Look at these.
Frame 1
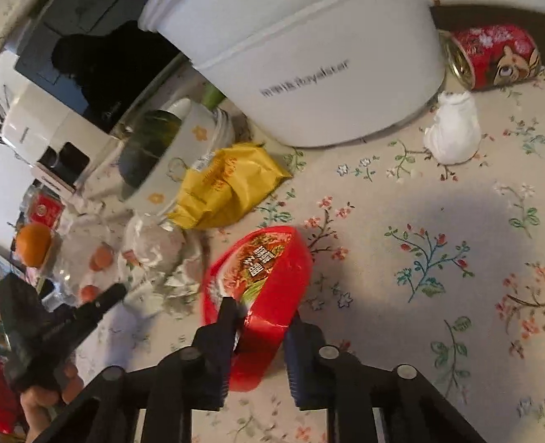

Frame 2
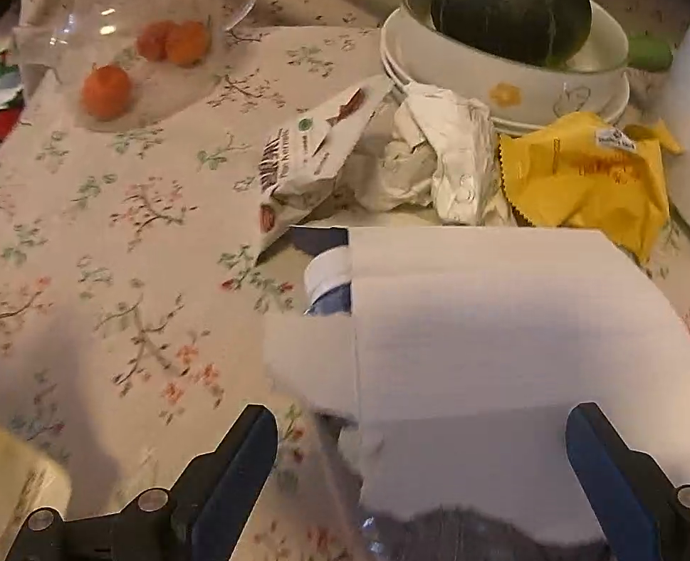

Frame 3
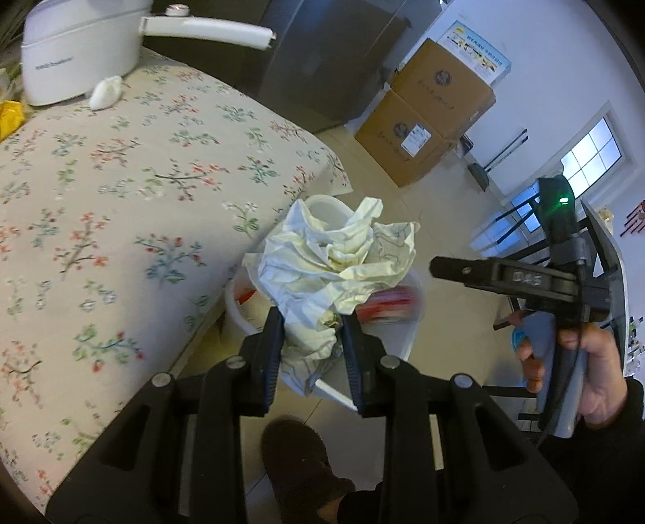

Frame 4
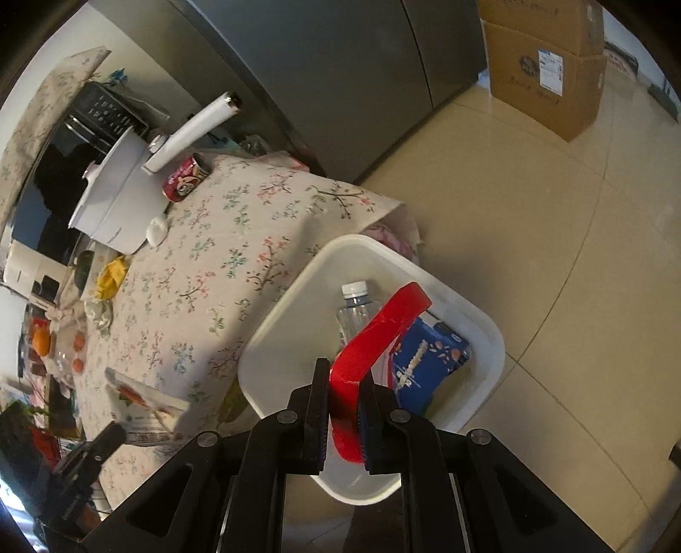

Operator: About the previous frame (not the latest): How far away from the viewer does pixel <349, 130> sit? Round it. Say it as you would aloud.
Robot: One hundred six centimetres.
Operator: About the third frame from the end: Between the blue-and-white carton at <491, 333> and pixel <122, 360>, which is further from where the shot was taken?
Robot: Pixel <122, 360>.
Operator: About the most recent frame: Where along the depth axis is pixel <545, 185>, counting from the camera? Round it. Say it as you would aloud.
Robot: Forty-five centimetres.
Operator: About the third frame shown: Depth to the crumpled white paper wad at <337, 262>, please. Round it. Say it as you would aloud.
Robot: Eleven centimetres.
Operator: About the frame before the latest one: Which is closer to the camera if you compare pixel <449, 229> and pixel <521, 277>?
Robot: Pixel <521, 277>.
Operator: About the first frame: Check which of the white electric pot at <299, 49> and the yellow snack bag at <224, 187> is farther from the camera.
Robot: The yellow snack bag.
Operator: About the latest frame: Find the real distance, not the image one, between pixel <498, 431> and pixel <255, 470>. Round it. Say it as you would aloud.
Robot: Forty-eight centimetres.
